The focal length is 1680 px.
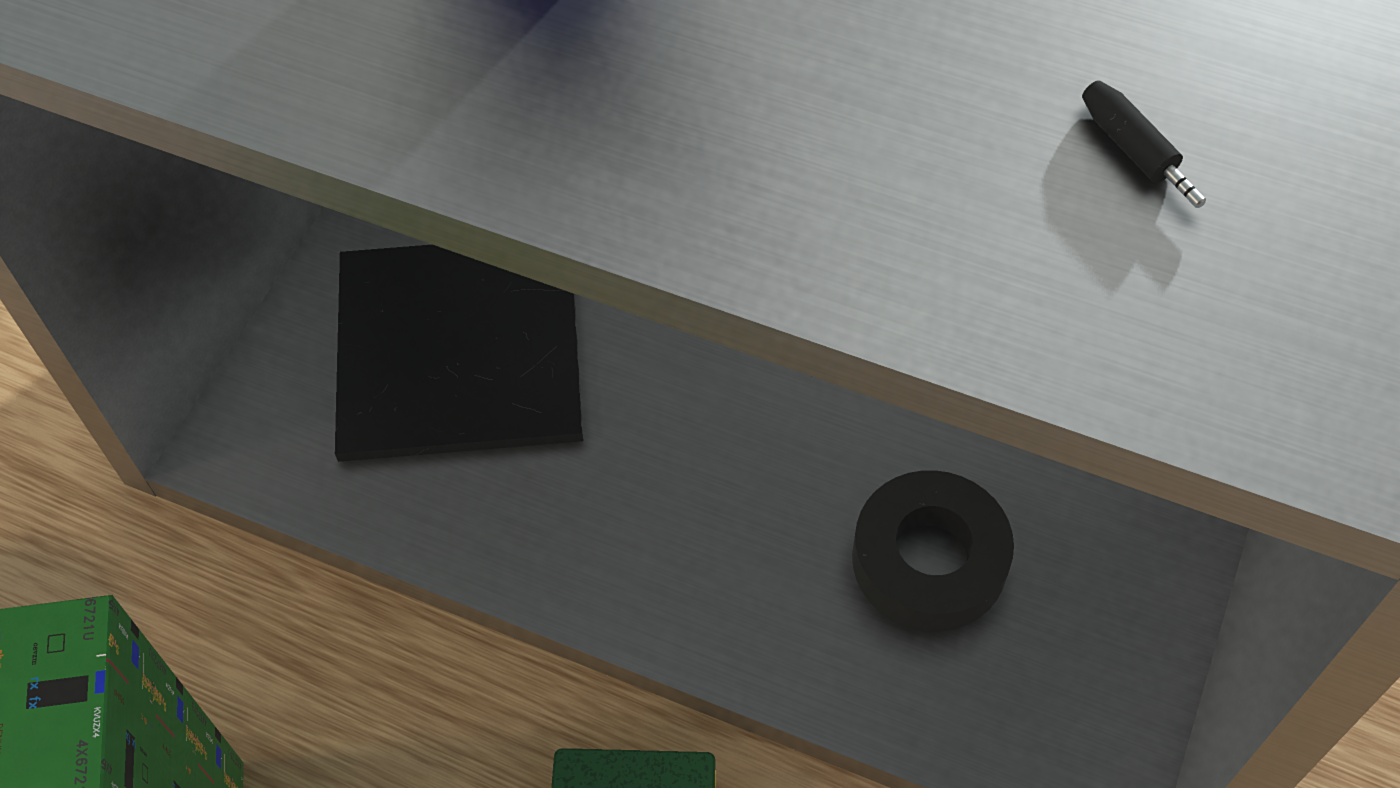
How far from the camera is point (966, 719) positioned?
68.4cm

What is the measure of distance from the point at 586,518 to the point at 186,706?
189 mm

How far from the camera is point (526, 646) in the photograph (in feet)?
2.36

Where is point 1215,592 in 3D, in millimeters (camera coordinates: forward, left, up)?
(710, -218, -84)

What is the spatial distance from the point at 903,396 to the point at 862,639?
28.9 centimetres

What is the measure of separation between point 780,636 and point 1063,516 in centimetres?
13.6

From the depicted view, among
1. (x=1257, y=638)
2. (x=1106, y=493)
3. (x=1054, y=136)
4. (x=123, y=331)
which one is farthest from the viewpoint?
(x=1106, y=493)

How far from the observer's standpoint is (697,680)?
69.4 cm

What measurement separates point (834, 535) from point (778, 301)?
307 mm

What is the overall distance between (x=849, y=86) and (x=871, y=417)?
30.4 centimetres

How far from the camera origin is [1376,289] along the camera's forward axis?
43.3 centimetres

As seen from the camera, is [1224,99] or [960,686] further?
[960,686]

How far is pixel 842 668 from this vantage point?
69.6 centimetres

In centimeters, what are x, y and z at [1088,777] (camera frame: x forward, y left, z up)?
(67.1, -15.5, -15.3)

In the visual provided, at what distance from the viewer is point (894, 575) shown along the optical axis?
69.6 centimetres

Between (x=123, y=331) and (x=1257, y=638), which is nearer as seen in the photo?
(x=1257, y=638)

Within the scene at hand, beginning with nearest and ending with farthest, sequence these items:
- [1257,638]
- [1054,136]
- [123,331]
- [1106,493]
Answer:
[1054,136] → [1257,638] → [123,331] → [1106,493]

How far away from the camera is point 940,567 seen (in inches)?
28.27

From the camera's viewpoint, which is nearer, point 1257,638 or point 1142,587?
point 1257,638

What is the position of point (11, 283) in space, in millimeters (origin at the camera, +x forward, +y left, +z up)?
(614, 251, 40)

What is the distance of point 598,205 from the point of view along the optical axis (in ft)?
1.48

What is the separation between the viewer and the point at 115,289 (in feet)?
2.21

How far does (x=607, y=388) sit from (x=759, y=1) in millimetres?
306
